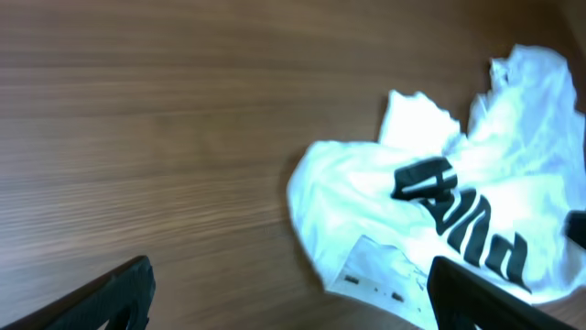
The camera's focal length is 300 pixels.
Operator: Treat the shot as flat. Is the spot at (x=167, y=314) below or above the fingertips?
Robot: below
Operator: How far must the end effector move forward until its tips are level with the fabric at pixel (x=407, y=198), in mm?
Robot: 190 mm
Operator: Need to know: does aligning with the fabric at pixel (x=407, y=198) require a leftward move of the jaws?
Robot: no
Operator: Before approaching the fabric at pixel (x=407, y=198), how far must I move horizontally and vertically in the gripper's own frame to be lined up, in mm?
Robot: right by 118 mm and down by 92 mm
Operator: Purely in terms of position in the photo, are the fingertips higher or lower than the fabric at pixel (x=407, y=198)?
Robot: lower
